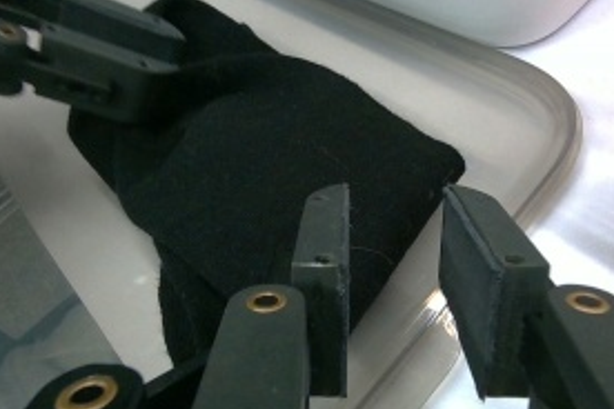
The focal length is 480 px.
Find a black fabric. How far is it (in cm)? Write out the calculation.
Position in the image: (272, 132)
Endpoints: (161, 295), (318, 68)
Size in the image = √((318 - 161)² + (295 - 68)²) = 276 px
Physical size ≈ 10.0 cm
Distance from the camera = focal length × physical size / size in the image = 480 × 10.0 / 276 = 17.4 cm
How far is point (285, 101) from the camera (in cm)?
17.8
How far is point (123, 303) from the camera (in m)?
0.170
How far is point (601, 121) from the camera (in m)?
0.168
